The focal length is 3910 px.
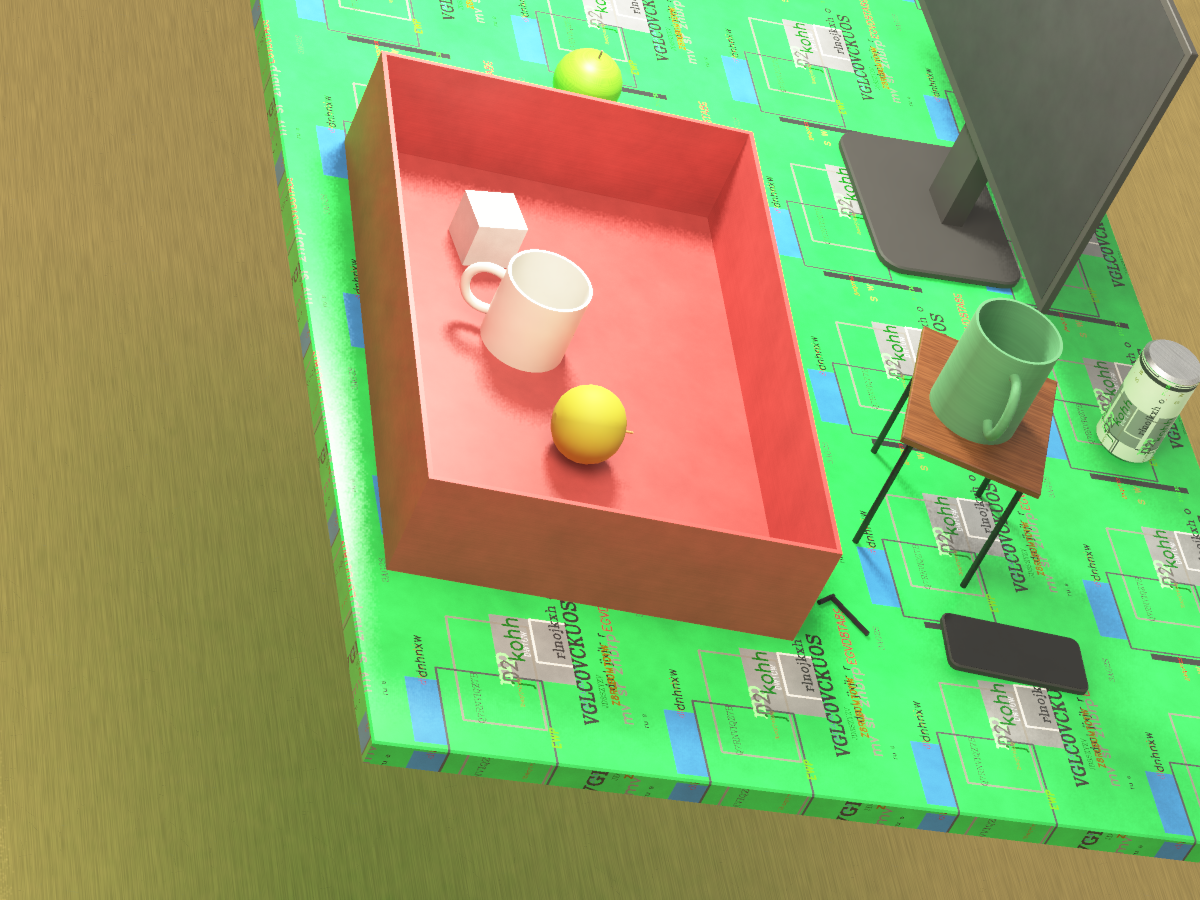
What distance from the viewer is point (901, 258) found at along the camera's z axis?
412.5 cm

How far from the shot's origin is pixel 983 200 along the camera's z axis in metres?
4.255

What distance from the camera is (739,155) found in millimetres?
4008

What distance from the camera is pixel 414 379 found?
3.546m

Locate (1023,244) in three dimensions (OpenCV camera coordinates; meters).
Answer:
(0.433, -0.210, 3.999)

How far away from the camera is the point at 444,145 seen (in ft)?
12.985

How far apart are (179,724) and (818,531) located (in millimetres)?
957

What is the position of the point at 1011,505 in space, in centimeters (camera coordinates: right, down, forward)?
(39.1, 5.3, 371.8)

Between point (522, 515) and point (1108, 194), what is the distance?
2.430 feet

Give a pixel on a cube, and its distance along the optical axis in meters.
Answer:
[487,228], 3.838 meters

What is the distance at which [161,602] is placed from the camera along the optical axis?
440.1 centimetres

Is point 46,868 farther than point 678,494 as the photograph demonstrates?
Yes

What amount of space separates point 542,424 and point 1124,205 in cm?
211.7

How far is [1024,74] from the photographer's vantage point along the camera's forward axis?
403.9 centimetres

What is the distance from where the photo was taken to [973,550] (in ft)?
12.594

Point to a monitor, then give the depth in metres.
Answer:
[1022,135], 4.027 metres

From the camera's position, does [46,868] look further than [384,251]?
Yes

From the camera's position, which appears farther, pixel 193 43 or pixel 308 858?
pixel 193 43

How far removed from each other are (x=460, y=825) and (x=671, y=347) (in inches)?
27.93
